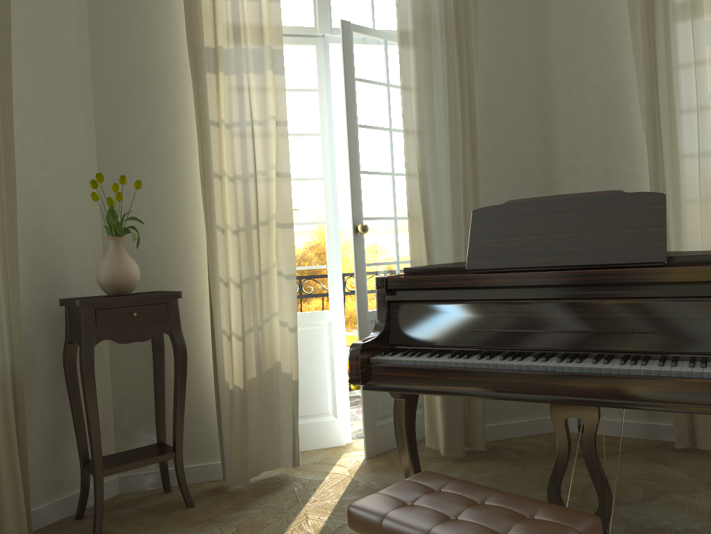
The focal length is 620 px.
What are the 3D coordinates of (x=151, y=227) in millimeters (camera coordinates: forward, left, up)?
(3491, 1155, 222)

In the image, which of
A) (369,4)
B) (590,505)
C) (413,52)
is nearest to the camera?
(590,505)

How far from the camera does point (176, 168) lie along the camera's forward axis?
352 cm

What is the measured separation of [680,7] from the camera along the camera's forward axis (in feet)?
11.6

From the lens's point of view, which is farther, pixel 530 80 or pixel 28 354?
pixel 530 80

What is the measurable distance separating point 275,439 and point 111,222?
1531 mm

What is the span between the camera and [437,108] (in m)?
3.75

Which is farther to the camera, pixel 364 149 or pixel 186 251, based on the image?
pixel 364 149

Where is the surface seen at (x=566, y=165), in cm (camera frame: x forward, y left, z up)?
(406, -139, 67)

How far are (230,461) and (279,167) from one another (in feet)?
5.43

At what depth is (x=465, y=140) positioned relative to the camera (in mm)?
3782

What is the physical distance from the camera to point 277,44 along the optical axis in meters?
3.49

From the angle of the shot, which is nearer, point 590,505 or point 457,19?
point 590,505

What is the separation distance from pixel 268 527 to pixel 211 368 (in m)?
1.02

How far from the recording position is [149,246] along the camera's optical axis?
3488 mm

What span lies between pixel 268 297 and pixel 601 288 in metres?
1.94

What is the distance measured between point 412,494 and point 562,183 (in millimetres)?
2872

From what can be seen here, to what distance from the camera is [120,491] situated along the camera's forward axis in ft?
11.3

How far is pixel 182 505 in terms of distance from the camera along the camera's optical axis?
3.21 meters

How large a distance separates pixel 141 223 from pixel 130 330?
0.73 meters

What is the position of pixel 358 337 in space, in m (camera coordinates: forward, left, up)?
(3.78, -0.02, -0.43)

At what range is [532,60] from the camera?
410 cm

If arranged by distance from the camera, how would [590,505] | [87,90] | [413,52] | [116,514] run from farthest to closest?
[413,52] → [87,90] → [116,514] → [590,505]
